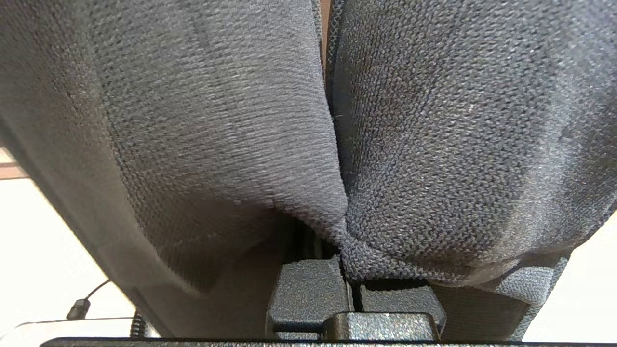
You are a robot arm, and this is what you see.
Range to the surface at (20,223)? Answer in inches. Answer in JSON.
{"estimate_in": 34.3}

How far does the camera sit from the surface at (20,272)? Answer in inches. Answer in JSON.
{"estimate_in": 30.6}

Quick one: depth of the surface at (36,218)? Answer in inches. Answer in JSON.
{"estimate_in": 34.7}

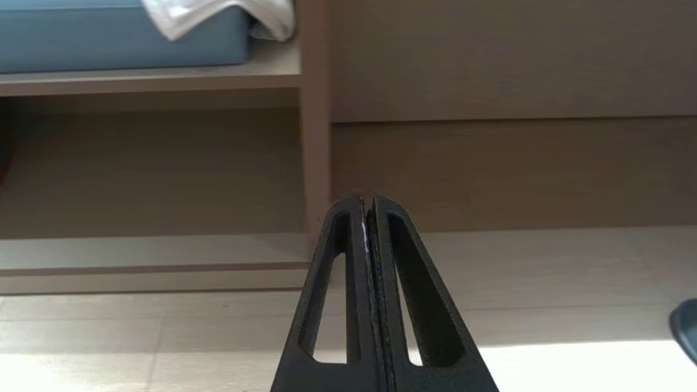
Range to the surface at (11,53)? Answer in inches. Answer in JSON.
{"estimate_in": 24.9}

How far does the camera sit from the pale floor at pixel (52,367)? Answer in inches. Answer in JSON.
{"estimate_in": 31.0}

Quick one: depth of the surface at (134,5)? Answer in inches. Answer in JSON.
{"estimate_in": 24.2}

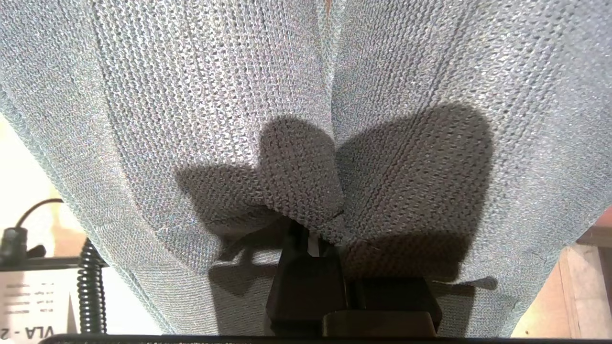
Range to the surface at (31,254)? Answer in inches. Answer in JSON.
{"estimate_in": 17.1}

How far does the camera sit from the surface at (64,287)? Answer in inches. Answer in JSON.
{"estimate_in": 13.8}

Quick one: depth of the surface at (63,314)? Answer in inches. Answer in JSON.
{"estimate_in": 13.7}

